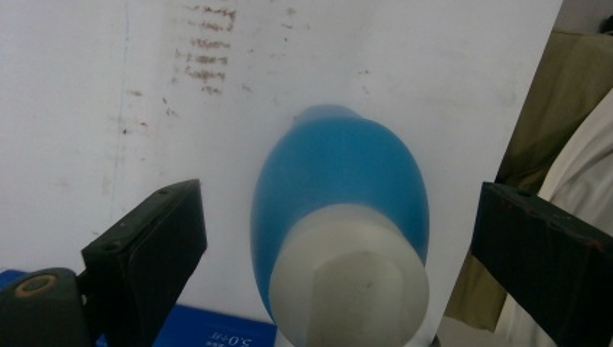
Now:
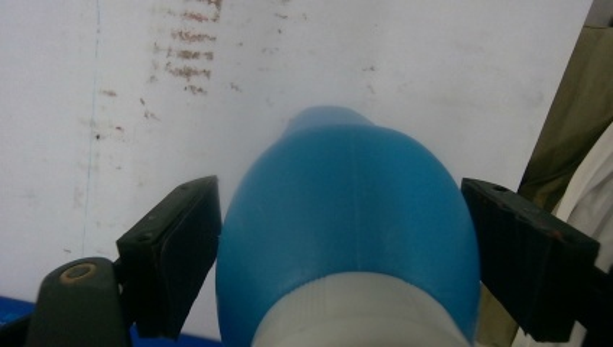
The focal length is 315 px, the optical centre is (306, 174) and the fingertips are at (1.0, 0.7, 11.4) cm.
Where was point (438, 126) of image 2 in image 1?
[424, 123]
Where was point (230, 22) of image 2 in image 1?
[242, 31]
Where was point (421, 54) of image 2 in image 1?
[409, 59]
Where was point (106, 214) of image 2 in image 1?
[130, 200]
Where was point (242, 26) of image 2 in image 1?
[252, 35]
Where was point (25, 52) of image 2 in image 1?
[62, 58]
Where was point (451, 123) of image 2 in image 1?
[436, 121]
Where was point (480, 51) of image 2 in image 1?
[461, 56]
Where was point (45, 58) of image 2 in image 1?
[80, 63]
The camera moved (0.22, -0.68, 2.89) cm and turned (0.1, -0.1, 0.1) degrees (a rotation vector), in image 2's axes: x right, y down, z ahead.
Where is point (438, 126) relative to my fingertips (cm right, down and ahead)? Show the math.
Match in image 1: (424, 123)
Lens distortion: small, but the parallax is too slight for a reliable depth
Depth ≈ 20.8 cm
Right of the camera = (x − centre x) × depth ÷ focal length = (438 − 306) × 20.8 ÷ 315 = 8.7 cm
Down from the camera = (y − centre y) × depth ÷ focal length = (126 − 174) × 20.8 ÷ 315 = -3.2 cm
Offset = (right, down, depth) − fingertips = (8.7, -3.2, 20.8) − (1.0, 0.7, 11.4) = (7.7, -3.9, 9.4) cm
Between the fingers? no
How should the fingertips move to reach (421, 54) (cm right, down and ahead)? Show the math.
Match in image 1: (409, 59)
Lens distortion: small
Corrected for the turn = (409, 59) rotated by (-0.1, 0.1, -0.1) degrees = (409, 59)
Disparity in x = 409 − 421 = -12 px
Pixels from centre = 409 − 306 = 103 px
Depth = (focal length × move right − pixels from centre × move ahead) ÷ disparity = (315 × 0.22 − 103 × 2.89) ÷ (-12) = (69.3 − 297.67) ÷ (-12) = -228.37 ÷ (-12) = 19.0 cm
Right of the camera = (x − centre x) × depth ÷ focal length = (421 − 306) × 19.0 ÷ 315 = 6.9 cm
Down from the camera = (y − centre y) × depth ÷ focal length = (54 − 174) × 19.0 ÷ 315 = -7.2 cm
Offset = (right, down, depth) − fingertips = (6.9, -7.2, 19.0) − (1.0, 0.7, 11.4) = (5.9, -7.9, 7.6) cm
Between the fingers? no
